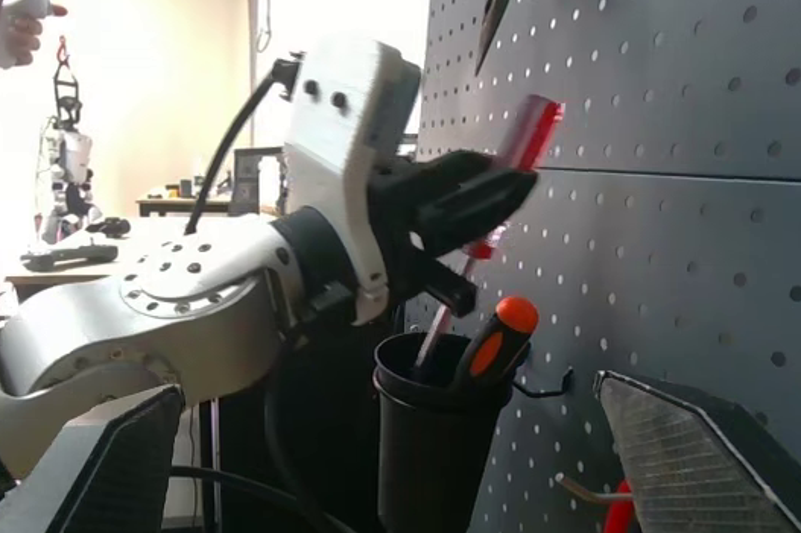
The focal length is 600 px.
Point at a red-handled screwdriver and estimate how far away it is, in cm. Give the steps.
Pixel: (488, 360)
Opposite edges: (466, 389), (528, 302)
Size in the image = sqrt((528 - 466)^2 + (389 - 302)^2) = 107 px
Real size: about 5.6 cm
Depth = focal length * real size / size in the image = 600 * 5.6 / 107 = 31.4 cm
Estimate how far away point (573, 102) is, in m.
0.339
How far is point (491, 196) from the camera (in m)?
0.257
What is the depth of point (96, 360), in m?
0.205
